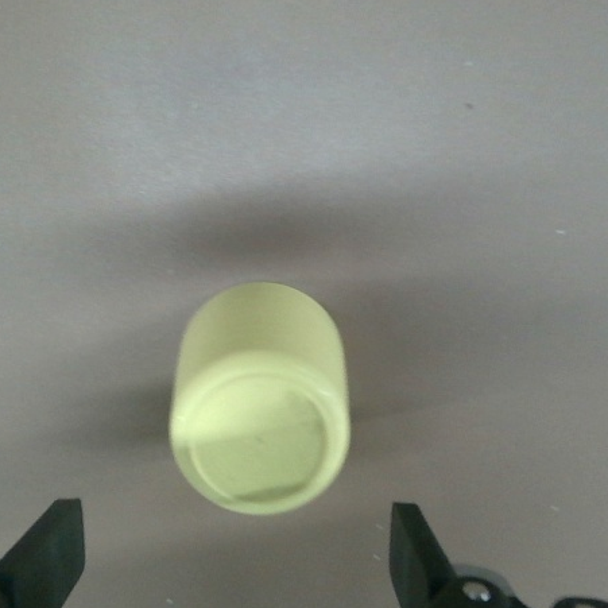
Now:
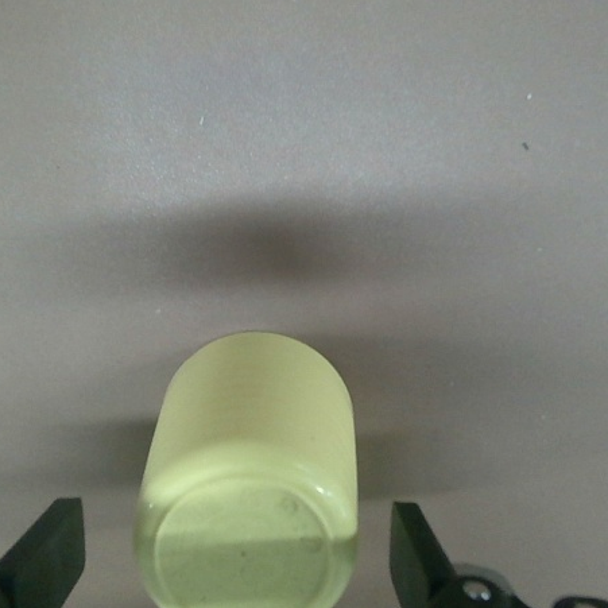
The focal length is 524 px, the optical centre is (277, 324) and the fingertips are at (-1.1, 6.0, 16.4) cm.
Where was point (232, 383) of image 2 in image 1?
[239, 318]
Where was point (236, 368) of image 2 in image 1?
[241, 309]
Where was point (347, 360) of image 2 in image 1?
[343, 319]
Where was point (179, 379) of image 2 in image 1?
[192, 323]
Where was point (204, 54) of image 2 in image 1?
[192, 48]
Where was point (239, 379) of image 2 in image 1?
[244, 315]
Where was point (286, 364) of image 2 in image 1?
[284, 301]
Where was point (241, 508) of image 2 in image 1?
[254, 402]
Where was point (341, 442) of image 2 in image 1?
[333, 358]
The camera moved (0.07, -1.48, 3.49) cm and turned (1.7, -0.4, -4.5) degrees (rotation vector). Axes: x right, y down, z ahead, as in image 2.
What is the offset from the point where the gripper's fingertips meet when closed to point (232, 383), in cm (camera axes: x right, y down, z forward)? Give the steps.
Match in image 1: (239, 318)
Lens distortion: small
With the camera's turn undone = (239, 318) rotated by (-1.7, 0.4, 4.5) degrees = (243, 331)
Shift in y = 331 − 383 = -52 px
Pixels from centre = 331 − 324 = 7 px
Depth = (focal length × move down − pixels from centre × move ahead) / shift = (524 × (-1.48) − 7 × 3.49) / (-52) = (-775.52 − 24.43) / (-52) = -799.95 / (-52) = 15.4 cm
Right of the camera = (x − centre x) × depth / focal length = (232 − 277) × 15.4 / 524 = -1.3 cm
Down from the camera = (y − centre y) × depth / focal length = (383 − 324) × 15.4 / 524 = 1.7 cm
Offset = (right, down, depth) − fingertips = (-1.3, 1.7, 15.4) − (-1.1, 6.0, 16.4) = (-0.2, -4.3, -1.0) cm
Between the fingers? no
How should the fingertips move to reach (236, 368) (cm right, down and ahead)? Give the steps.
Match in image 1: (241, 309)
Lens distortion: small
With the camera's turn undone = (241, 309) rotated by (-1.7, 0.4, 4.5) degrees = (245, 322)
Shift in y = 322 − 368 = -46 px
Pixels from centre = 322 − 324 = -2 px
Depth = (focal length × move down − pixels from centre × move ahead) / shift = (524 × (-1.48) − (-2) × 3.49) / (-46) = (-775.52 − (-6.98)) / (-46) = -768.54 / (-46) = 16.7 cm
Right of the camera = (x − centre x) × depth / focal length = (236 − 277) × 16.7 / 524 = -1.3 cm
Down from the camera = (y − centre y) × depth / focal length = (368 − 324) × 16.7 / 524 = 1.4 cm
Offset = (right, down, depth) − fingertips = (-1.3, 1.4, 16.7) − (-1.1, 6.0, 16.4) = (-0.2, -4.6, 0.3) cm
Between the fingers? no
